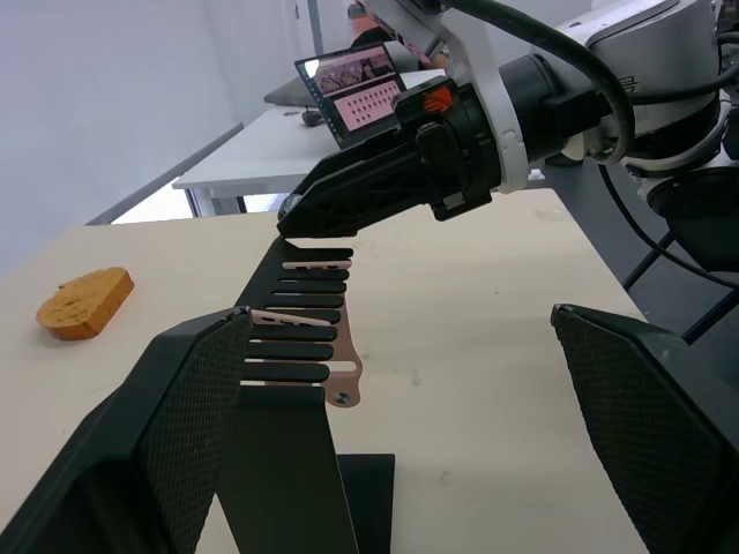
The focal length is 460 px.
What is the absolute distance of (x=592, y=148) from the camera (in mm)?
229

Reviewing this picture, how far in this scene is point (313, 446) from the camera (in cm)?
13.1

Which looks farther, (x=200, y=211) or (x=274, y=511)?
(x=200, y=211)

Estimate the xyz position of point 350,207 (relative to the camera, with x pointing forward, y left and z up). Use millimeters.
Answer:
(197, 7, 31)

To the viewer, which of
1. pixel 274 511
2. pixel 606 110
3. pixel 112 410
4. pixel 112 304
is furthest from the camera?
pixel 112 304

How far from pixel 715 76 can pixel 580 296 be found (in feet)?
0.845

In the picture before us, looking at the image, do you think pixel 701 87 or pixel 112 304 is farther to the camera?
pixel 112 304

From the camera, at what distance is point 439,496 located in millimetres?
280

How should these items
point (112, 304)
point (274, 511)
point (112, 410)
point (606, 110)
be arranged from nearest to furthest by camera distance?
point (112, 410)
point (274, 511)
point (606, 110)
point (112, 304)

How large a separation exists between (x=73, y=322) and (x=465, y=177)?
45.1cm

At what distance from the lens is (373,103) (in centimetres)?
101.4

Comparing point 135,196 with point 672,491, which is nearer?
point 672,491

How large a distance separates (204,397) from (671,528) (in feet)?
0.242

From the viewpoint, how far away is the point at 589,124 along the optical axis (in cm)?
20.2

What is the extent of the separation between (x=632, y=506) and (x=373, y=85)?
1059 millimetres

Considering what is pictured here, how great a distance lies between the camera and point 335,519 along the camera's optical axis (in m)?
0.150

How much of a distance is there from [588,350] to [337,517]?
104mm

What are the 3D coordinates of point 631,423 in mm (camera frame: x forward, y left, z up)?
(74, -44, -24)

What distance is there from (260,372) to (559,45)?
0.145m

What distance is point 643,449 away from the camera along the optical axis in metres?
0.070

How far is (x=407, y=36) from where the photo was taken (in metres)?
0.184

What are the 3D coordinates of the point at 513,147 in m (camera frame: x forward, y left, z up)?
(0.191, -0.062, 0.055)

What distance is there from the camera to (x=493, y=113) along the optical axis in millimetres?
186
